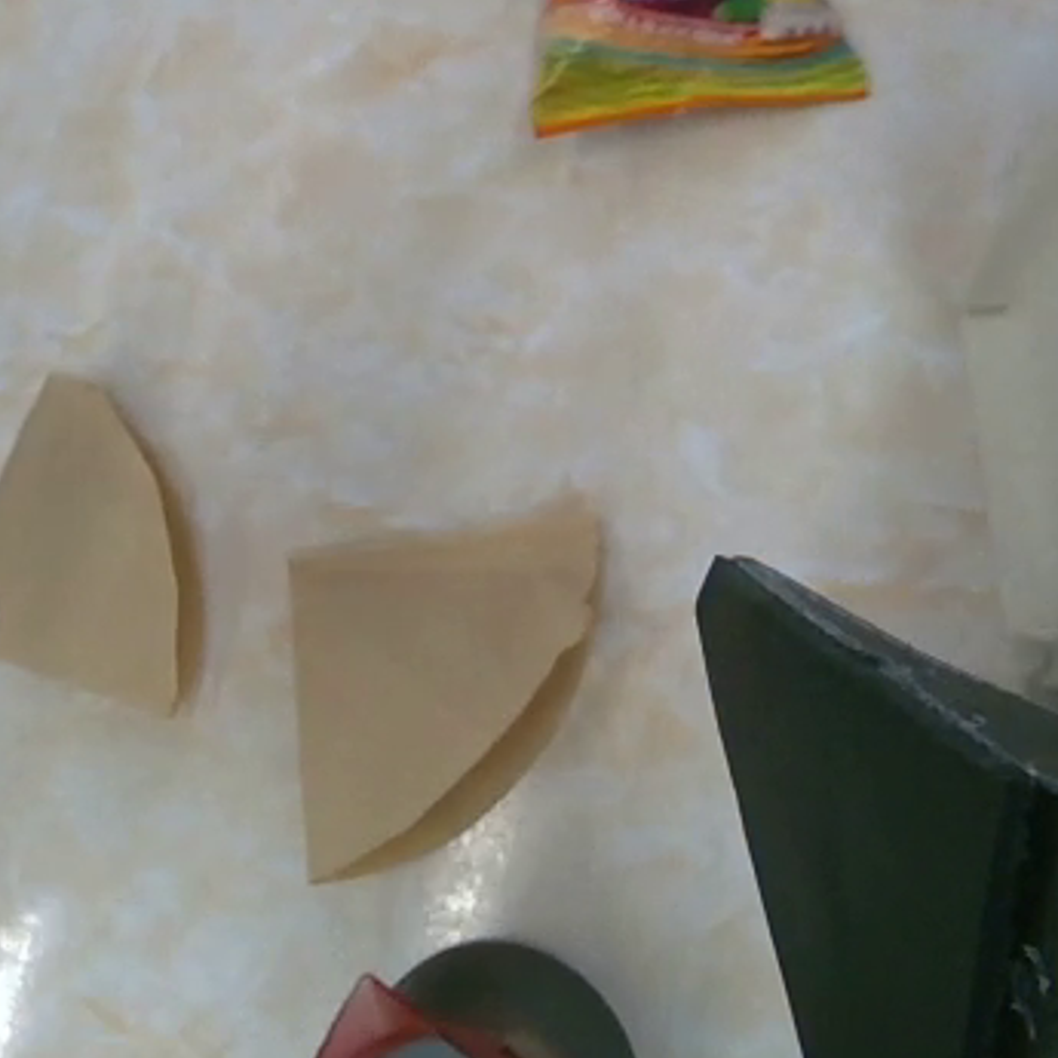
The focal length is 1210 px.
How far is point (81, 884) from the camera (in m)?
0.431
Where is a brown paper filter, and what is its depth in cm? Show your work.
Position in the image: (440, 645)
Opposite edges: (441, 535), (463, 825)
Size in pixels = sqrt((463 - 441)^2 + (825 - 535)^2) = 291 px
Physical size ≈ 10.0 cm
Distance = focal length * physical size / size in pixels = 1210 * 10.0 / 291 = 41.6 cm
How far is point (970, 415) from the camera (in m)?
0.408
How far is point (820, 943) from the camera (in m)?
0.112
